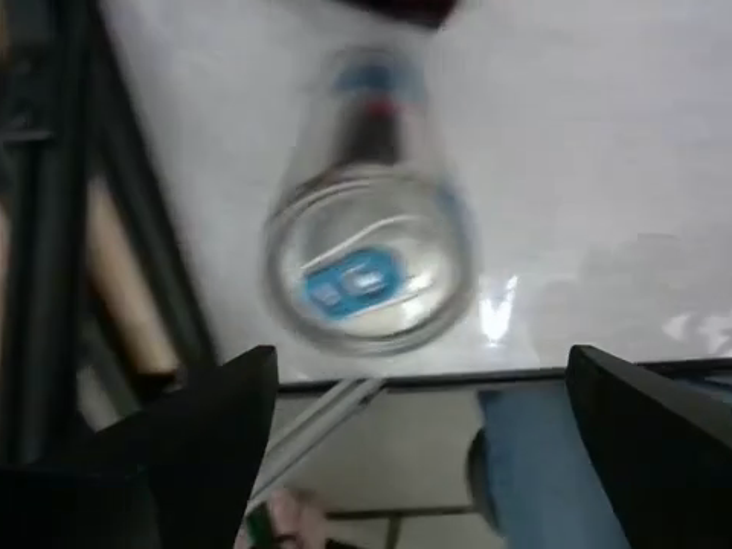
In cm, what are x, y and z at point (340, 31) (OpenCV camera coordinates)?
(-1.1, -10.3, 21.0)

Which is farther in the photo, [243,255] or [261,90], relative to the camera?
[243,255]

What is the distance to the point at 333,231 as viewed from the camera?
0.11 m

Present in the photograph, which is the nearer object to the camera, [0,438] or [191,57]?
[0,438]

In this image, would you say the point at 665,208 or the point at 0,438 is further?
the point at 665,208

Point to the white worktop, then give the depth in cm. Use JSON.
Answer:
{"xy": [644, 168], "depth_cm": 24.4}

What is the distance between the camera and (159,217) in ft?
0.84

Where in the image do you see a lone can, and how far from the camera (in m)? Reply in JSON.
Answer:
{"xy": [368, 273], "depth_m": 0.114}

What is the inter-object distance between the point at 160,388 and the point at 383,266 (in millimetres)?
276

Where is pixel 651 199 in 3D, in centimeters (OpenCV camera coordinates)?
(14.9, -3.9, 25.4)

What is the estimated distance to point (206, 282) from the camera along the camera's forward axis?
11.63 inches

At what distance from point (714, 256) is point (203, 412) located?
0.30 meters

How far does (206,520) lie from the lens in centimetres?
7.3

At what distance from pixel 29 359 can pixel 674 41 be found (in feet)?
0.92

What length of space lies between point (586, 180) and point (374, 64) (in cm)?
12.2

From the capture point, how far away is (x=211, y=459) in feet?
0.24

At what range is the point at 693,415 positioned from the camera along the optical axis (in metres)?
0.07

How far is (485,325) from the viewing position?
31.2 centimetres

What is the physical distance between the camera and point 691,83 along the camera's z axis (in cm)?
21.8
